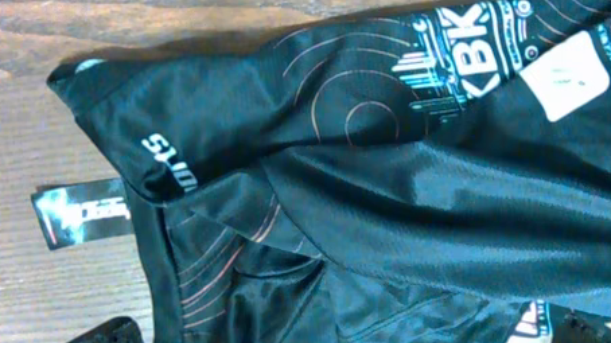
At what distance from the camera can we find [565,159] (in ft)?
0.666

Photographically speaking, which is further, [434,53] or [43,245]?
[43,245]

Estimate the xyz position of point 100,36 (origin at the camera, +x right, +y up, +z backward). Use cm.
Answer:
(-9.2, 6.1, -20.9)

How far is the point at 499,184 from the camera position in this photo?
0.196 m

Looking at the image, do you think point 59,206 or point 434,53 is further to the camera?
point 59,206

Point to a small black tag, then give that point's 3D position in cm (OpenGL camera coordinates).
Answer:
(85, 214), at (-11.0, -2.2, -23.1)

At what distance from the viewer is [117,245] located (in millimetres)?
235

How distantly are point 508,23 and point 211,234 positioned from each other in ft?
0.581

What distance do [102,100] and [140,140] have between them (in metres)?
0.023

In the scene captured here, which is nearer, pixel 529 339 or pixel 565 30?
pixel 565 30

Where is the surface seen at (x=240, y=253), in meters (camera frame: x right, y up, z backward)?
(-0.033, -0.043, -0.230)

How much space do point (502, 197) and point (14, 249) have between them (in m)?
0.246

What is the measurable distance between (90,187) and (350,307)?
5.69 inches

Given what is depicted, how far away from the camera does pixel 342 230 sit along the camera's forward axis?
0.652 feet

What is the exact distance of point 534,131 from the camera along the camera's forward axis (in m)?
0.201

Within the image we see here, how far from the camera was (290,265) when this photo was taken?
0.223 m

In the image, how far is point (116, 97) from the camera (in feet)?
0.663

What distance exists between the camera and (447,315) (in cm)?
23.4
